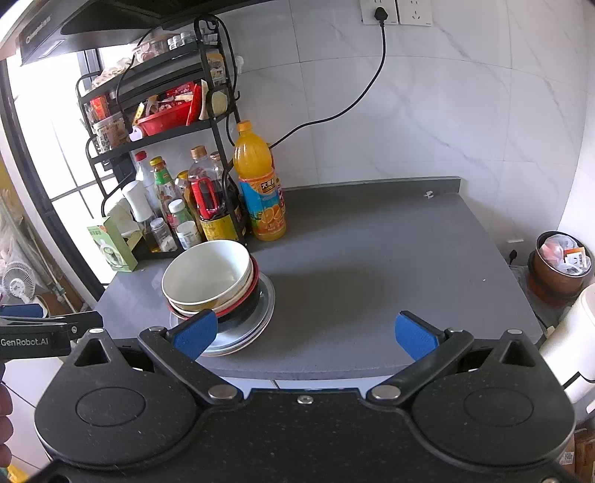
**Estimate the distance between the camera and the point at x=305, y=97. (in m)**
0.620 m

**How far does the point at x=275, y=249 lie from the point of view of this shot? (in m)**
0.655 m

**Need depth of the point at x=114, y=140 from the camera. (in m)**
0.578 m

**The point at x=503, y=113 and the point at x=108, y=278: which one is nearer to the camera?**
the point at x=503, y=113

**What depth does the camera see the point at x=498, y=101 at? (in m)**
0.555 m

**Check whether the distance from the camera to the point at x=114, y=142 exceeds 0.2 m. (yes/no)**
yes

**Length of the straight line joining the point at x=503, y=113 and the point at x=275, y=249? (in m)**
0.751 m

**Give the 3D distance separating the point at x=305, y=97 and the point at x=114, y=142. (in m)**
0.525 m

